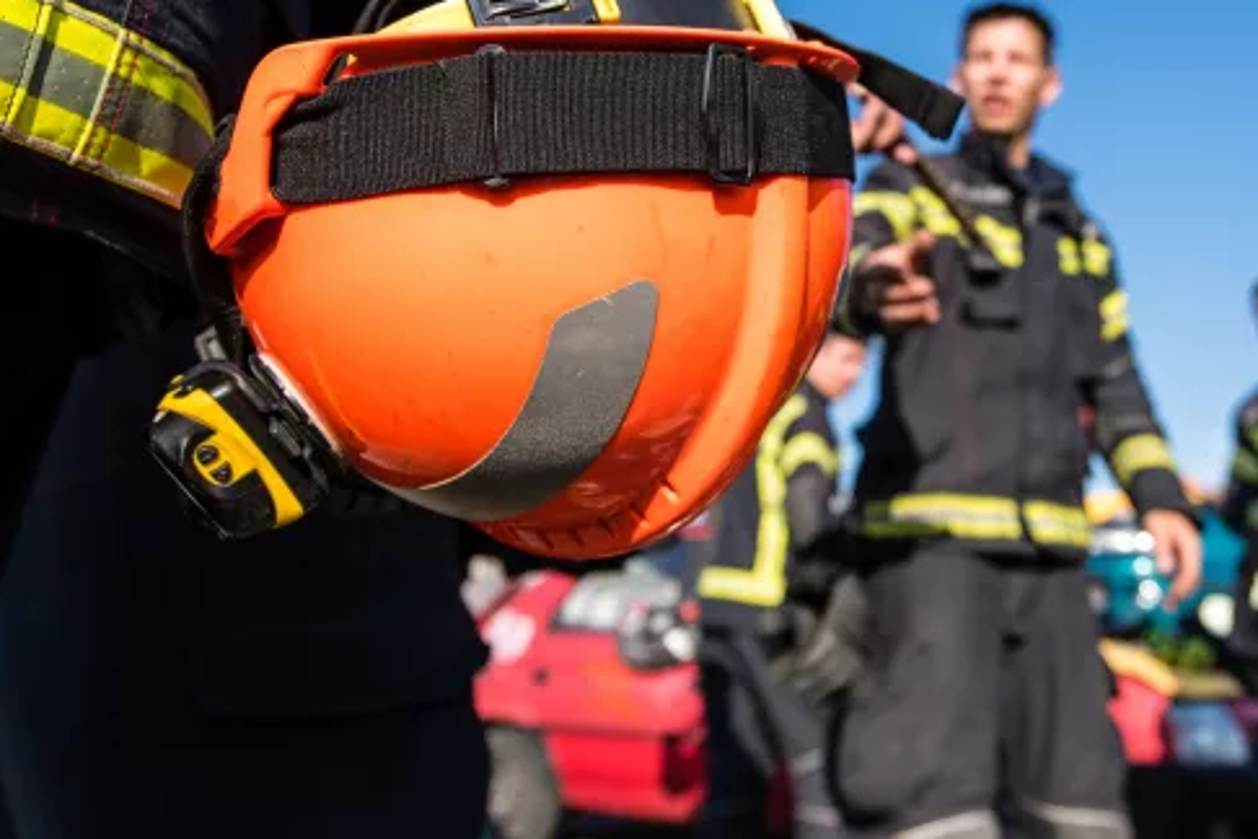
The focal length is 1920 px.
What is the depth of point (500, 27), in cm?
124.3
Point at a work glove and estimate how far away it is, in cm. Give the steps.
Pixel: (824, 640)
Opposite edges: (801, 697), (850, 570)
Span in the image = sqrt((850 - 801)**2 + (697 - 570)**2) = 136 px
True span ~ 21.1 cm
Depth = focal length * true span / span in the image = 1920 * 21.1 / 136 = 297.9 cm
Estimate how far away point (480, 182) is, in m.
1.236
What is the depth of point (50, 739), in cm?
153.6
